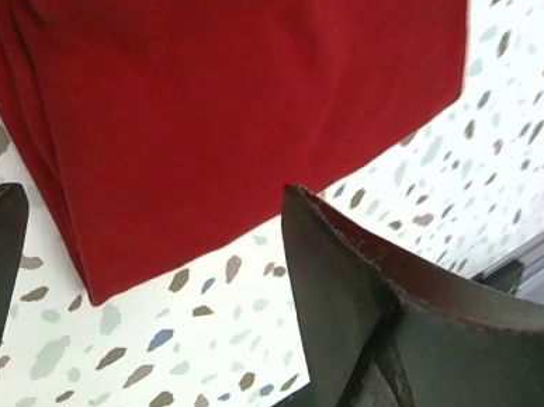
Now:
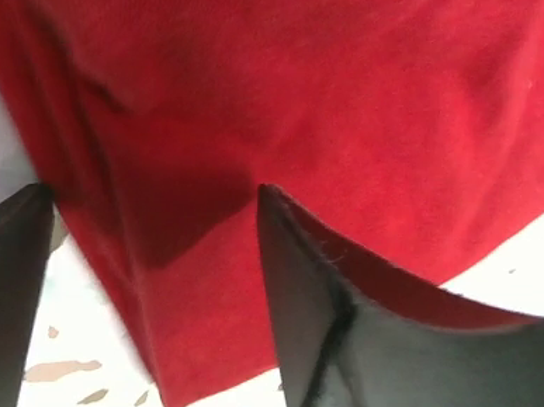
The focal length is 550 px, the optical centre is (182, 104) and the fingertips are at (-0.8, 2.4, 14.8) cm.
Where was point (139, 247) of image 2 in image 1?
[62, 147]
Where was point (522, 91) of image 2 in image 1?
[329, 34]
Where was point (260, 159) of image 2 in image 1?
[143, 71]
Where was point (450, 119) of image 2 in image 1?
[279, 52]
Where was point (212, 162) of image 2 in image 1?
[108, 74]
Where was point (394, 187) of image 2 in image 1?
[248, 105]
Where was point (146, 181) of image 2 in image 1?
[64, 85]
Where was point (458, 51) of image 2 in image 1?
out of view
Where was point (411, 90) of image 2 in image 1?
[243, 25]
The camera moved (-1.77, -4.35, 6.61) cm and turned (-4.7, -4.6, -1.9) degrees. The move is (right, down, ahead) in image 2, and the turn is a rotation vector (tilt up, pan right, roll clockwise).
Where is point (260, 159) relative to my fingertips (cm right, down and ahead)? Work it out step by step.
Match in image 1: (143, 71)
Lens distortion: small
Corrected for the turn = (143, 71) rotated by (4.7, 4.6, 1.9) degrees = (189, 25)
Parallax in y = 25 − 159 = -134 px
Pixels from centre = 25 − 104 = -79 px
Depth = (focal length × move down − pixels from centre × move ahead) ÷ parallax = (550 × (-4.35) − (-79) × 6.61) ÷ (-134) = (-2392.5 − (-522.19)) ÷ (-134) = -1870.31 ÷ (-134) = 14.0 cm
Right of the camera = (x − centre x) × depth ÷ focal length = (260 − 182) × 14.0 ÷ 550 = 2.0 cm
Down from the camera = (y − centre y) × depth ÷ focal length = (159 − 104) × 14.0 ÷ 550 = 1.4 cm
From the fingertips = (right, down, depth) − fingertips = (2.0, 1.4, 14.0) − (-0.8, 2.4, 14.8) = (2.8, -1.0, -0.8) cm
Between the fingers? maybe
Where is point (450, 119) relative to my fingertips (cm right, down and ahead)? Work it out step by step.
Match in image 1: (279, 52)
Lens distortion: small
Corrected for the turn = (279, 52) rotated by (4.7, 4.6, 1.9) degrees = (329, 9)
Parallax in x = 329 − 450 = -121 px
Pixels from centre = 329 − 182 = 147 px
Depth = (focal length × move right − pixels from centre × move ahead) ÷ parallax = (550 × (-1.77) − 147 × 6.61) ÷ (-121) = (-973.5 − 971.67) ÷ (-121) = -1945.17 ÷ (-121) = 16.1 cm
Right of the camera = (x − centre x) × depth ÷ focal length = (450 − 182) × 16.1 ÷ 550 = 7.8 cm
Down from the camera = (y − centre y) × depth ÷ focal length = (119 − 104) × 16.1 ÷ 550 = 0.4 cm
From the fingertips = (right, down, depth) − fingertips = (7.8, 0.4, 16.1) − (-0.8, 2.4, 14.8) = (8.6, -2.0, 1.3) cm
Between the fingers? no
